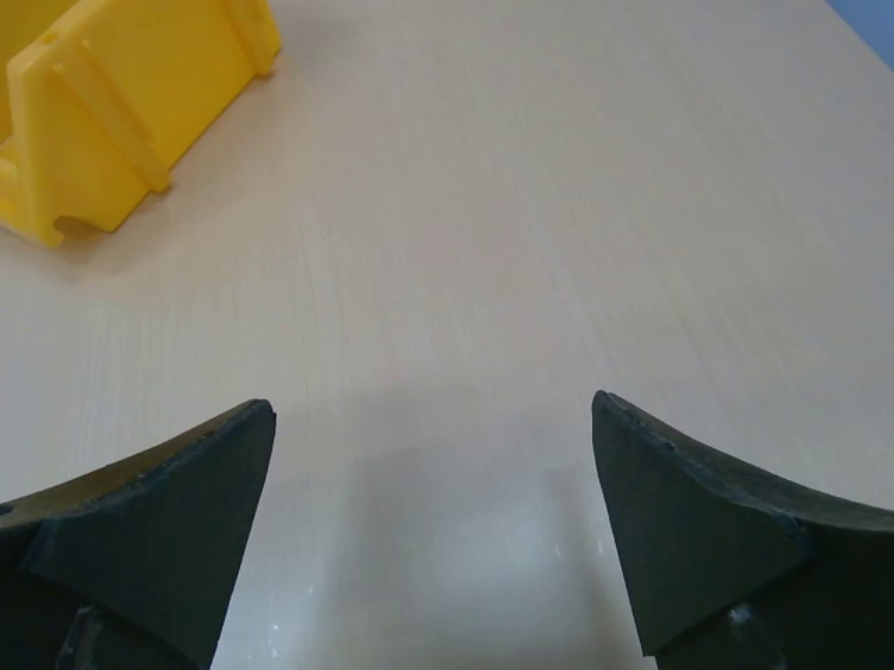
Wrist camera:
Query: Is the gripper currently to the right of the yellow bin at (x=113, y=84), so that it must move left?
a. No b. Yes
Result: b. Yes
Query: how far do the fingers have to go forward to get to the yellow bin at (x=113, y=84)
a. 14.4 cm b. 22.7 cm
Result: a. 14.4 cm
